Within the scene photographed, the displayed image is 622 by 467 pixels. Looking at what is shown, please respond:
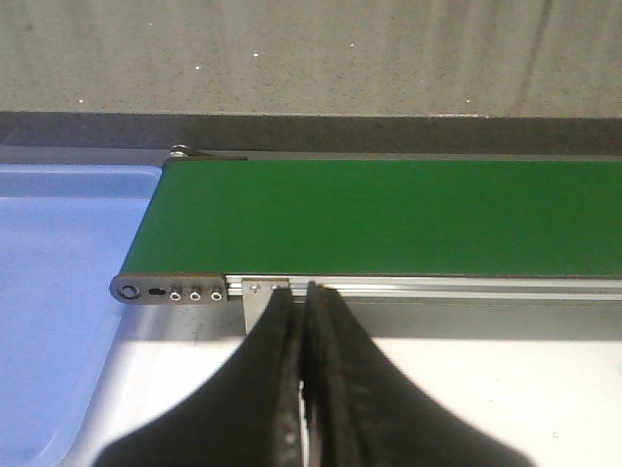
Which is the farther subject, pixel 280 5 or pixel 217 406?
pixel 280 5

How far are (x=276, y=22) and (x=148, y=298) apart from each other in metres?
0.489

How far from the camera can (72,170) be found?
519 mm

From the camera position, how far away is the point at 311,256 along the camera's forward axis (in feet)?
1.213

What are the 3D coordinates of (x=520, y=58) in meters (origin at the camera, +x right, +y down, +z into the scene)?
(0.250, -0.209, 0.594)

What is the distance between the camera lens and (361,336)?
0.306 ft

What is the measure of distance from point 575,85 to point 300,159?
0.306 meters

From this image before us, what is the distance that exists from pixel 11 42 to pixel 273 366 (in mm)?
719

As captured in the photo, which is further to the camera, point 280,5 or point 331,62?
point 280,5

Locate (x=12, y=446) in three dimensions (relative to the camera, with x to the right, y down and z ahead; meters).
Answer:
(-0.194, 0.138, 0.332)

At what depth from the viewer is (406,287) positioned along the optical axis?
0.357 m

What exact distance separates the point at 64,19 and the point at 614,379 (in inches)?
30.52

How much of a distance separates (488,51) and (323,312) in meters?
0.604

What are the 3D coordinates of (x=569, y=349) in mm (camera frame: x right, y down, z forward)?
(200, 89, 396)

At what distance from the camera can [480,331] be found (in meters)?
0.408

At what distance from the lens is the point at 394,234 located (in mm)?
389

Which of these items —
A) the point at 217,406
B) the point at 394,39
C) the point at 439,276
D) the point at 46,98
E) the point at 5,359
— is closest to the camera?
the point at 217,406

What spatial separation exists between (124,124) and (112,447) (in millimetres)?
480

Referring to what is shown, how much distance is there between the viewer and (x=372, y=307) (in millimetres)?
426

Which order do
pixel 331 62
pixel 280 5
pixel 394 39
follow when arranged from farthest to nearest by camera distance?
pixel 280 5, pixel 394 39, pixel 331 62

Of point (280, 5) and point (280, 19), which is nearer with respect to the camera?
point (280, 19)

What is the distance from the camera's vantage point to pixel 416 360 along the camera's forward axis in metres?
0.387

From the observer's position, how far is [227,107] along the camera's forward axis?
49.6 cm
